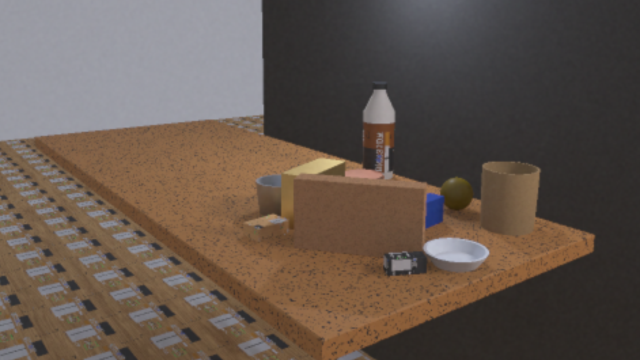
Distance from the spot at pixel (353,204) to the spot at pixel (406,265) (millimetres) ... 113mm
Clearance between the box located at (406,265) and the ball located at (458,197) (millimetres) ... 241mm
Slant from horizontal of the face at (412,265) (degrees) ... 88°
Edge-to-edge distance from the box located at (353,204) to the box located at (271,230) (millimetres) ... 38mm
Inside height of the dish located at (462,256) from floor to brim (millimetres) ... 15mm
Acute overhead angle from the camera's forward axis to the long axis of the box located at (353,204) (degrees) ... 74°
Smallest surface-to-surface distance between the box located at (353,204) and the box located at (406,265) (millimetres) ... 17mm
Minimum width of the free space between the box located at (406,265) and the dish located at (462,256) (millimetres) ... 7mm
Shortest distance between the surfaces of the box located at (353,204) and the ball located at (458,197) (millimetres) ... 193mm
